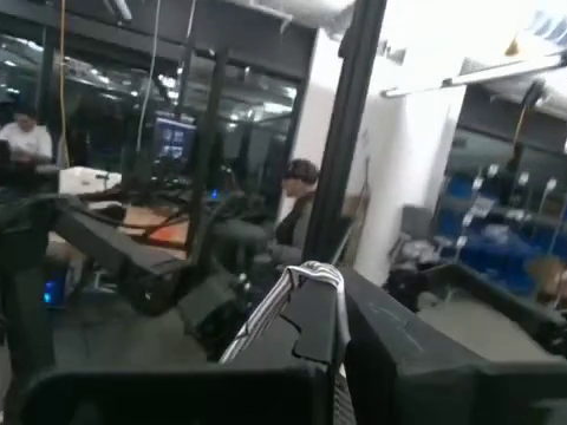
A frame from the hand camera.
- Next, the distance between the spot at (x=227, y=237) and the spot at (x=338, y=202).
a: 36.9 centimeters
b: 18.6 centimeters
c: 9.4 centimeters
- b
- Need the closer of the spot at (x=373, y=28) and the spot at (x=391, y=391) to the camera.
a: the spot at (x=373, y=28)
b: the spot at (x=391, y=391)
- b
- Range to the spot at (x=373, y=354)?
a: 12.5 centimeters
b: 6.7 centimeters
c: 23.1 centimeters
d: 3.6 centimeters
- b
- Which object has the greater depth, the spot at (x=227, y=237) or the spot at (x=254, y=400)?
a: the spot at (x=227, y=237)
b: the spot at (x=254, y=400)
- a
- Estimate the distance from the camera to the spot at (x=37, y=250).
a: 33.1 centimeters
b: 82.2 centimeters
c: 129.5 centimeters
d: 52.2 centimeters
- d
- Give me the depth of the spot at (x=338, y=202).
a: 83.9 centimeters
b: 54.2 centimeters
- b
